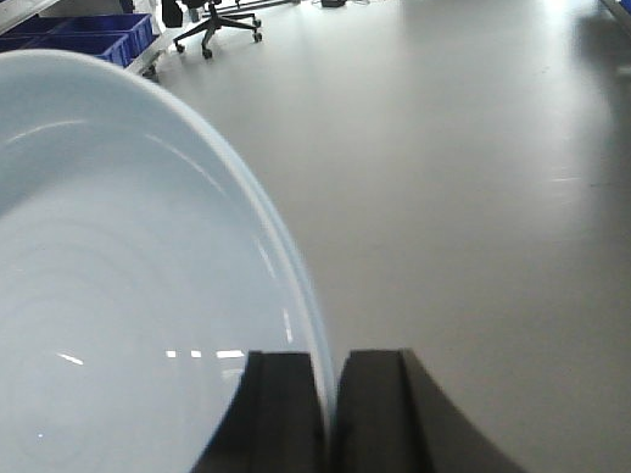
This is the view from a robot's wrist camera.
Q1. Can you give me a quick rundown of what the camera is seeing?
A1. A big, pale, glossy round object fills the left side of the view, with dark gripper parts at the bottom edge. Behind it is a wide stretch of smooth grey floor. Some blue bins and the wheeled base of a chair are visible near the top left.

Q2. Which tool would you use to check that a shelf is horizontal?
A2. A spirit level

Q3. How much distance separates the camera from the spot at pixel (344, 330)? Use a full sentence.
A3. Seen from the camera, the spot at pixel (344, 330) lies at a depth of 157 cm.

Q4. in the picture how much farther away the spot at pixel (372, 201) is than the spot at pixel (102, 471)
Use a full sentence.
A4. The offset in depth of the spot at pixel (372, 201) relative to the spot at pixel (102, 471) is 190 cm.

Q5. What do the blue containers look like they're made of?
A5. They look like they're made of plastic.

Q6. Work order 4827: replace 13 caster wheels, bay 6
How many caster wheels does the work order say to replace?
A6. It says to replace 13 caster wheels.

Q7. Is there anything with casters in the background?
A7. Yes, there is.

